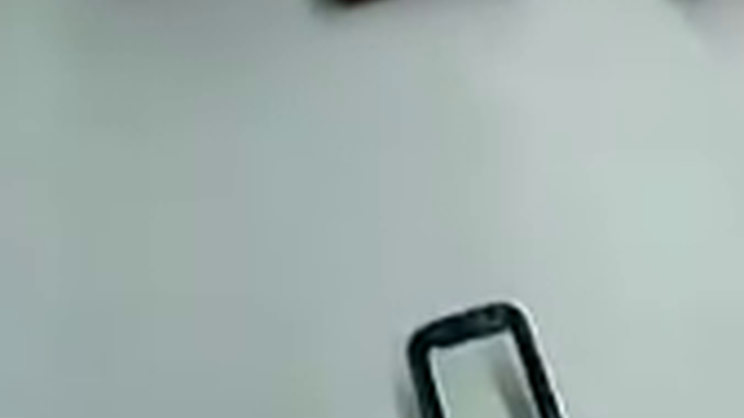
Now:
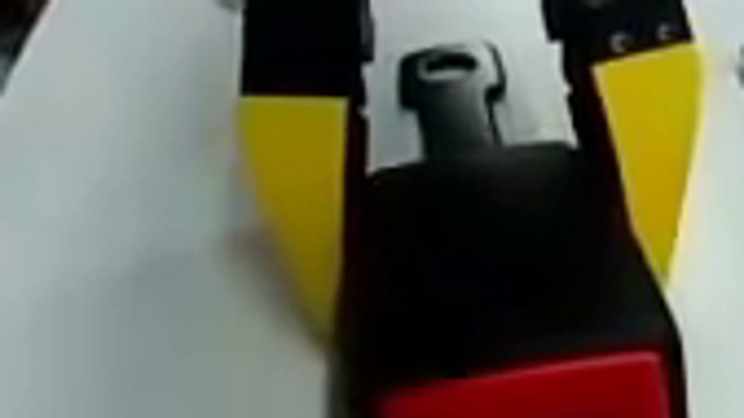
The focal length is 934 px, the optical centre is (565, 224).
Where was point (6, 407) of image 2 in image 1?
[40, 51]
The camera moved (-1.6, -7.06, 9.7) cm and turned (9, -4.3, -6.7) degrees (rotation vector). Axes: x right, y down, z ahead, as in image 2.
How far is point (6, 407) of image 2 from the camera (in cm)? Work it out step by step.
Same point in image 1: (40, 51)
Lens distortion: too large to triangulate
Depth ≈ 17.7 cm
